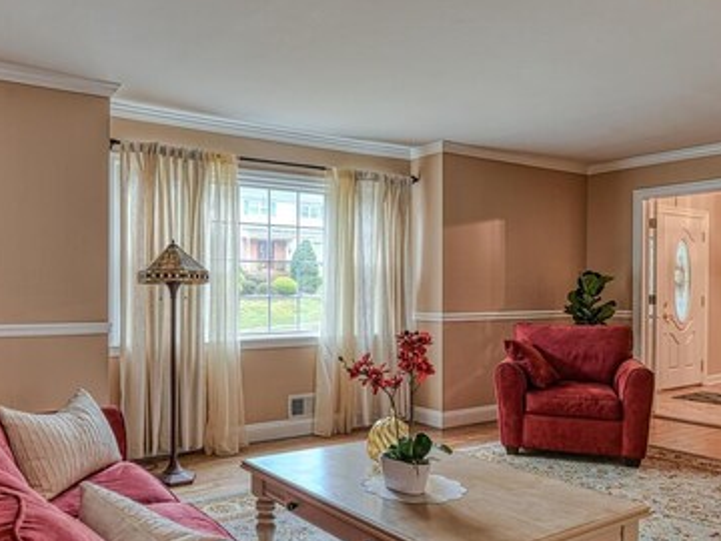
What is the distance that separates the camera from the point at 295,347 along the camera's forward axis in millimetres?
4888

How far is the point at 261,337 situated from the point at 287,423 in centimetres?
71

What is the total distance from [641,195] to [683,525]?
3.72 m

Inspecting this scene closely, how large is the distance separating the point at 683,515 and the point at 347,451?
1.85 m

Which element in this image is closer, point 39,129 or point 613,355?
point 39,129

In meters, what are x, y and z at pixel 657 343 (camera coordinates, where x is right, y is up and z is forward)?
(3.13, -0.81, 7.27)

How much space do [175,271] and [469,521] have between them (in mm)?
2334

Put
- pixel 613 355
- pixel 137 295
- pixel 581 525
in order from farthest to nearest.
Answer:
pixel 613 355, pixel 137 295, pixel 581 525

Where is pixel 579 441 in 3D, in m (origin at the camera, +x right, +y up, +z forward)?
(1.42, -1.14, 4.37)

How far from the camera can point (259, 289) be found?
4.75 m

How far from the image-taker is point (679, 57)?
361 cm

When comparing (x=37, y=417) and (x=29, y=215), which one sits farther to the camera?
(x=29, y=215)

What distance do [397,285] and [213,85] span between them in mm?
2393

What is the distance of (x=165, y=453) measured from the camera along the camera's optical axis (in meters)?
4.09

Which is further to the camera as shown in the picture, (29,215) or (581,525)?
(29,215)

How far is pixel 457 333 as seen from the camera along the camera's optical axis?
5586mm

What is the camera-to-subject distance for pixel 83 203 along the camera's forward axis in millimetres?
3593

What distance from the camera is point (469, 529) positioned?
1.92 metres

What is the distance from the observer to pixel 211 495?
342 centimetres

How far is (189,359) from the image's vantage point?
13.7 ft

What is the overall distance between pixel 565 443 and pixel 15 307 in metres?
3.58

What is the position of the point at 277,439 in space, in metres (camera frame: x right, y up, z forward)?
(-0.64, -1.29, 4.73)

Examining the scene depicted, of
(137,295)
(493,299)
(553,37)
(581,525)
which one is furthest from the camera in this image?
(493,299)
